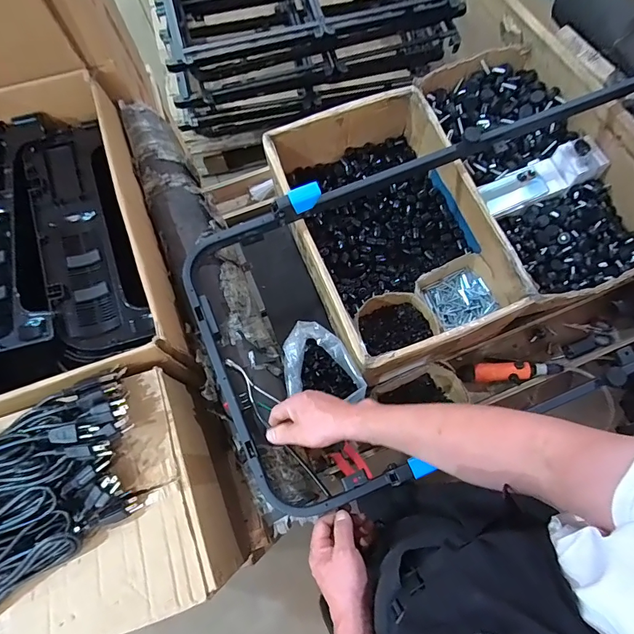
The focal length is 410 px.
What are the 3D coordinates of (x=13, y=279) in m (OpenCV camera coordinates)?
(-0.505, -0.056, 0.722)

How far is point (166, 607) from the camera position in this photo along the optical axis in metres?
0.512

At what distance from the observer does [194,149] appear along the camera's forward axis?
1.796 metres

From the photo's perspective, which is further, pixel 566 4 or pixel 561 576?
pixel 566 4

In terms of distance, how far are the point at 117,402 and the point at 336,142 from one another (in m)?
0.700

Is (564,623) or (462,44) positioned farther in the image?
(462,44)

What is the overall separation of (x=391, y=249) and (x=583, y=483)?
0.659m

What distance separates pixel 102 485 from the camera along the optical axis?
0.554 m

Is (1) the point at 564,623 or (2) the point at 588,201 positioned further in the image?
(2) the point at 588,201

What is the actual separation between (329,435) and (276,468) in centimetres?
14.2

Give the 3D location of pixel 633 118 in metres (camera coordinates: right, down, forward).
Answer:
(0.651, -0.402, 0.852)

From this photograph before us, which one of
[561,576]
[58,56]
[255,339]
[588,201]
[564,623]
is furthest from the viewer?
[588,201]

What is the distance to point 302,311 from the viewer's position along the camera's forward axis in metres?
1.042

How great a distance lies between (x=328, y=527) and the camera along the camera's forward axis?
1.861 ft

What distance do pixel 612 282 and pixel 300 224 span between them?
0.605 m

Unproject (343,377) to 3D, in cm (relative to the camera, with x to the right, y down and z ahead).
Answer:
(5.1, 11.5, 74.6)

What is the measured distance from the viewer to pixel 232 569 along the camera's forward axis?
1.983 ft

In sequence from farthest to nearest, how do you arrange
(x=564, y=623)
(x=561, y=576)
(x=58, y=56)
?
(x=58, y=56), (x=561, y=576), (x=564, y=623)

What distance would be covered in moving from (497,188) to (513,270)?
0.278 metres

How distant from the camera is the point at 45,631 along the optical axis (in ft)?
1.677

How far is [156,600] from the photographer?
51.8cm

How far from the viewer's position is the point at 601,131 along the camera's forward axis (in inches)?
36.11

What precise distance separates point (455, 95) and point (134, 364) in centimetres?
94.2
